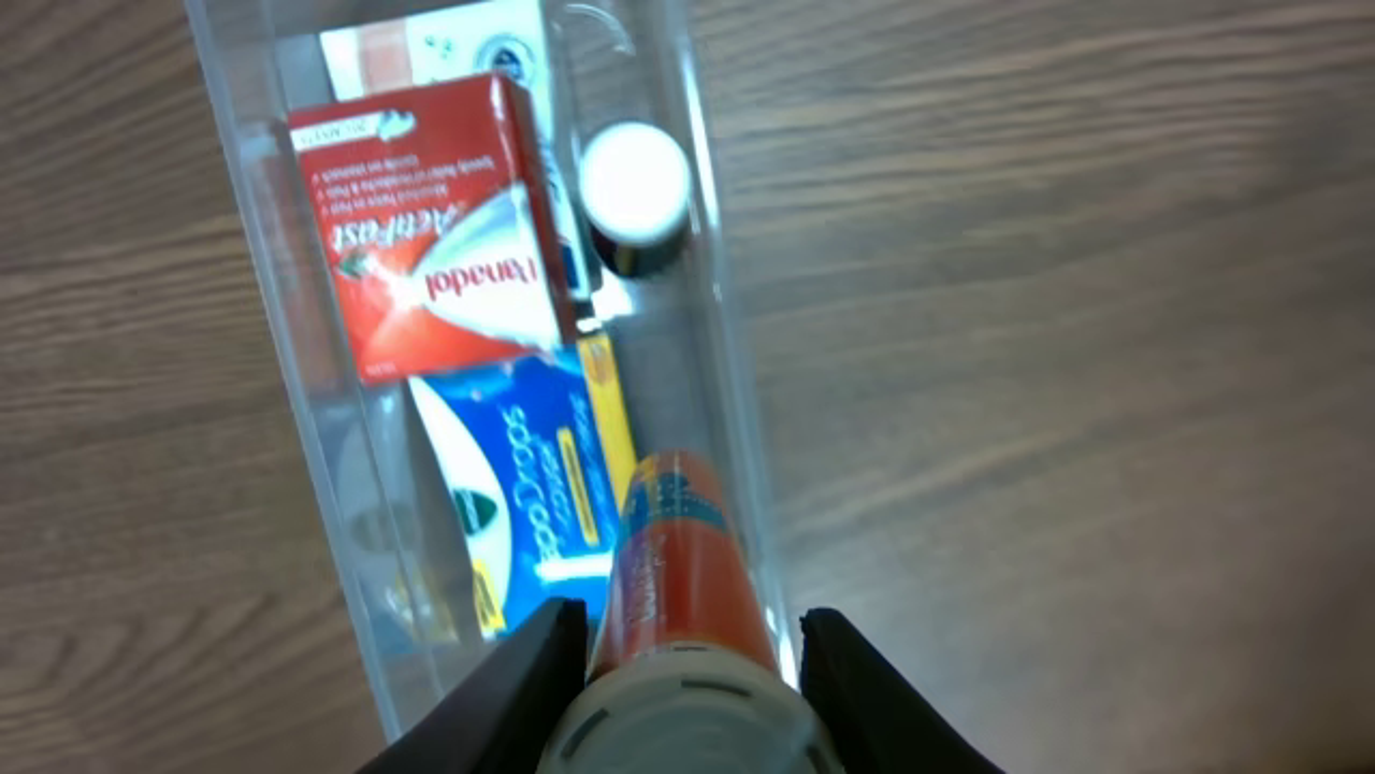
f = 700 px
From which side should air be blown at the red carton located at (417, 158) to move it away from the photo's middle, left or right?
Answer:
Right
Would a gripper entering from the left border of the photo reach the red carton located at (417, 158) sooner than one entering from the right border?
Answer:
Yes
